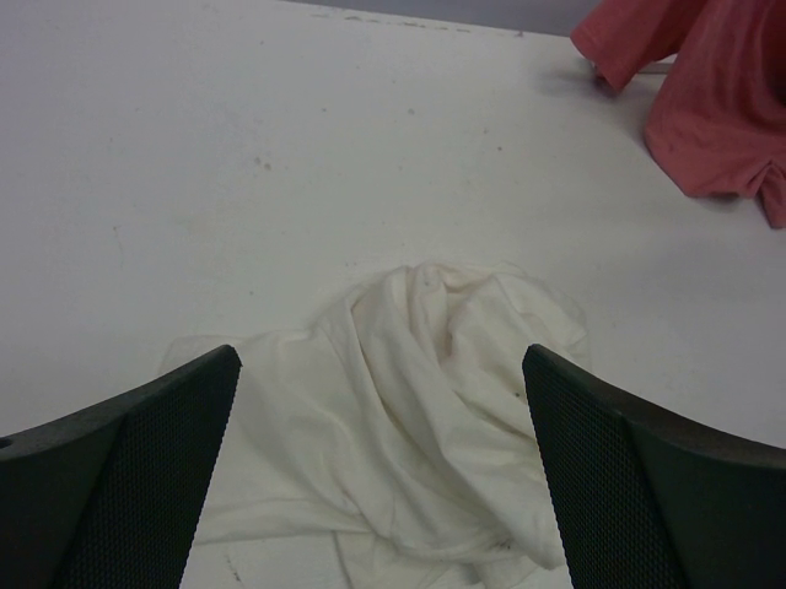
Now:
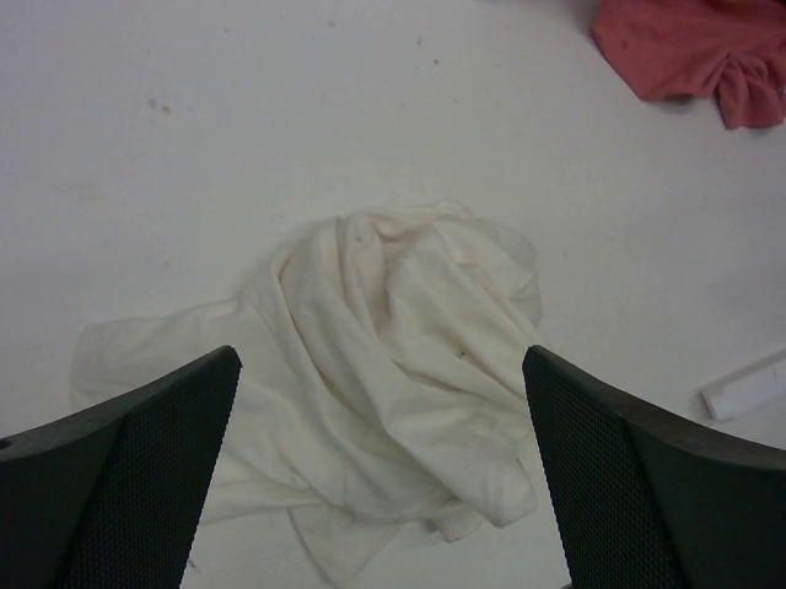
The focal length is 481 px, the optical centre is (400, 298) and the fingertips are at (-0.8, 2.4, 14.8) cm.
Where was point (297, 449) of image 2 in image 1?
[352, 473]
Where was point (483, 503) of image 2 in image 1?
[533, 538]
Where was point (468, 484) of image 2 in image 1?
[520, 518]
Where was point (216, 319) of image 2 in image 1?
[291, 343]
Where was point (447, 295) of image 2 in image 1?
[506, 337]
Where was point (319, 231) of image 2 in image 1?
[391, 274]
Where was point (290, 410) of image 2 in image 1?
[348, 434]
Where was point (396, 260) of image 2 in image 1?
[458, 306]
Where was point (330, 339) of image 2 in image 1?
[396, 365]
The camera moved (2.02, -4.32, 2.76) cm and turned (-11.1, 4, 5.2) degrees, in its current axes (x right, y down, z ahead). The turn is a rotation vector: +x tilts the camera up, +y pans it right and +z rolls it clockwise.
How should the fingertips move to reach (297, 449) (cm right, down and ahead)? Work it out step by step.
Same point in image 1: (352, 473)
Lens distortion: small
Without the rotation = (352, 473) rotated by (11.1, -4, -5.2) degrees = (332, 379)
Parallax in y = 379 - 449 = -70 px
Pixels from centre = 379 - 298 = 81 px
Depth = (focal length · move down - pixels from centre · move ahead) / parallax = (481 · (-4.32) - 81 · 2.76) / (-70) = (-2077.92 - 223.56) / (-70) = -2301.48 / (-70) = 32.9 cm
Right of the camera = (x - centre x) · depth / focal length = (297 - 400) · 32.9 / 481 = -7.0 cm
Down from the camera = (y - centre y) · depth / focal length = (449 - 298) · 32.9 / 481 = 10.3 cm
Offset = (right, down, depth) - fingertips = (-7.0, 10.3, 32.9) - (-0.8, 2.4, 14.8) = (-6.2, 7.9, 18.1) cm
Between the fingers? no
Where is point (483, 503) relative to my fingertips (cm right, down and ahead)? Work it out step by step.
Same point in image 1: (533, 538)
Lens distortion: small
Without the rotation = (533, 538) rotated by (11.1, -4, -5.2) degrees = (505, 418)
Parallax in y = 418 - 503 = -85 px
Pixels from centre = 418 - 298 = 120 px
Depth = (focal length · move down - pixels from centre · move ahead) / parallax = (481 · (-4.32) - 120 · 2.76) / (-85) = (-2077.92 - 331.2) / (-85) = -2409.12 / (-85) = 28.3 cm
Right of the camera = (x - centre x) · depth / focal length = (483 - 400) · 28.3 / 481 = 4.9 cm
Down from the camera = (y - centre y) · depth / focal length = (503 - 298) · 28.3 / 481 = 12.1 cm
Offset = (right, down, depth) - fingertips = (4.9, 12.1, 28.3) - (-0.8, 2.4, 14.8) = (5.7, 9.7, 13.5) cm
Between the fingers? no
